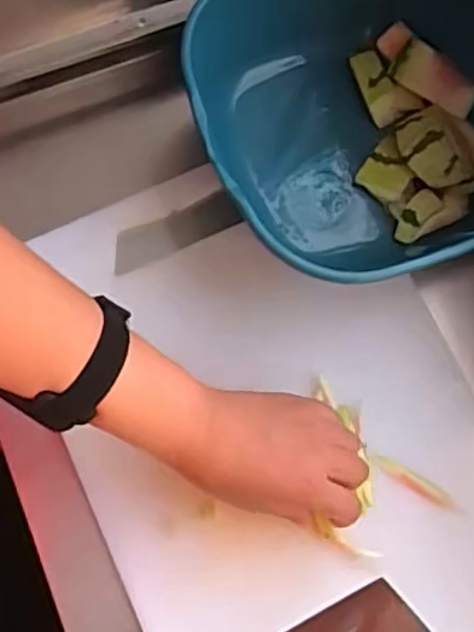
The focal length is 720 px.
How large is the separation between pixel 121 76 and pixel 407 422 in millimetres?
363

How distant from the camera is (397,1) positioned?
0.575 metres

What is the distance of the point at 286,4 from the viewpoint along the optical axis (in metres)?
0.554

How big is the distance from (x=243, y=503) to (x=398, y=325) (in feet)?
0.613

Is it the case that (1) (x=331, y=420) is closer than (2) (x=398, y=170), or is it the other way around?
(1) (x=331, y=420)

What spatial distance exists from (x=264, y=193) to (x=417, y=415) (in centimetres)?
20.8

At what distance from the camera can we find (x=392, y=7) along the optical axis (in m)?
0.579

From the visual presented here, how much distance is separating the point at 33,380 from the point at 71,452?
0.181 meters

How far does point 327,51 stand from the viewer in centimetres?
59.7

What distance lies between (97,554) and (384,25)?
1.567 feet

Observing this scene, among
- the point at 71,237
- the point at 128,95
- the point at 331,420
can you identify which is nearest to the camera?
the point at 331,420

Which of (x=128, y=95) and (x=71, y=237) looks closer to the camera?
(x=71, y=237)

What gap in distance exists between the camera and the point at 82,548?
540 mm

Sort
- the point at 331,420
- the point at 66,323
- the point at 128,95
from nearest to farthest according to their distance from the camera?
the point at 66,323, the point at 331,420, the point at 128,95

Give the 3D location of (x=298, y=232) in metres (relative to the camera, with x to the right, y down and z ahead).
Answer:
(0.048, -0.067, 0.570)

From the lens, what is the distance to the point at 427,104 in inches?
23.35

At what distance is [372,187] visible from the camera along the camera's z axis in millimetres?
577

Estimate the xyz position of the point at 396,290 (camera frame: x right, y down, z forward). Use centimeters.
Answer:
(12.2, -2.0, 56.0)

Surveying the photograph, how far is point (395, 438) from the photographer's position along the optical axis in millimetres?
559

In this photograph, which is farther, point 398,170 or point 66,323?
point 398,170

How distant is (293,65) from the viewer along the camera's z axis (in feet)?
1.947

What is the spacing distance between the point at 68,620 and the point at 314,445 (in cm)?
22.2

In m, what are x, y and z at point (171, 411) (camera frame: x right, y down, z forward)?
(-0.039, 0.056, 0.425)
